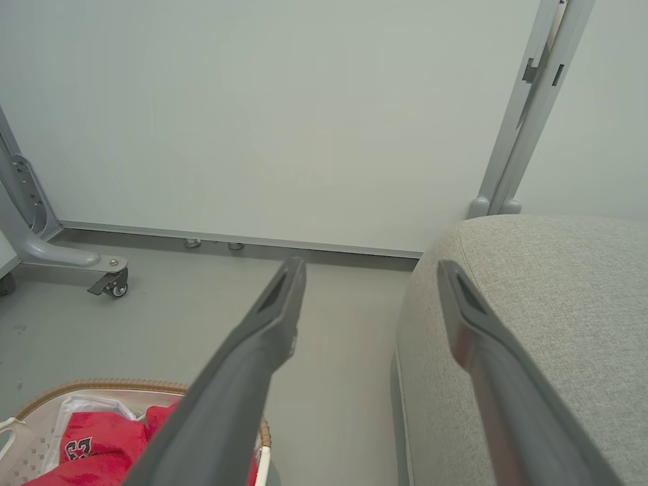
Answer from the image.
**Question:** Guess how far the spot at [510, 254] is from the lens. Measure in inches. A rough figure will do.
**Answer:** Around 13 inches.

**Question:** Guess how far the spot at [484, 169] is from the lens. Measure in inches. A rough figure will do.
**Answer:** Around 25 inches.

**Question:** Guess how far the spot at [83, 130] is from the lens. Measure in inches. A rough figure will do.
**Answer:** Around 27 inches.

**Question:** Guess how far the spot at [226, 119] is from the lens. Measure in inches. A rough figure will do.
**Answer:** Around 25 inches.

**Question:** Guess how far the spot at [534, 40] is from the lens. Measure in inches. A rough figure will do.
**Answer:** Around 20 inches.

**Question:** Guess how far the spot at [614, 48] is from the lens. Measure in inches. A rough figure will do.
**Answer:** Around 19 inches.

